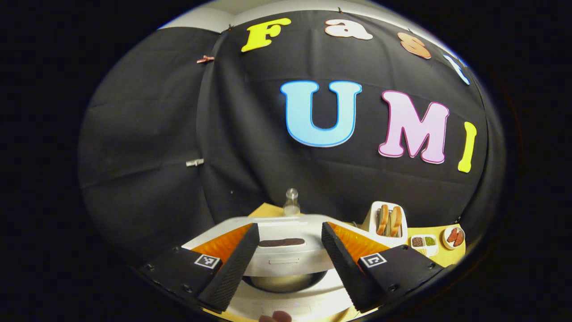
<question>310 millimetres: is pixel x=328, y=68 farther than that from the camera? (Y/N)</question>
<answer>Y.</answer>
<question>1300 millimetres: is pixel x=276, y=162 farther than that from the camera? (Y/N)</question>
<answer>N.</answer>
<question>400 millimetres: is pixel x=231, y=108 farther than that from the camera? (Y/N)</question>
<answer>Y.</answer>
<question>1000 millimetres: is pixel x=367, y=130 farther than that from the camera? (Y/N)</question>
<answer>N.</answer>
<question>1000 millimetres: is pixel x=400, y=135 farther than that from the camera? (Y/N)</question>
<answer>N.</answer>
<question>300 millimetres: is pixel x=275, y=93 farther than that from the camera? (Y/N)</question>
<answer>Y.</answer>
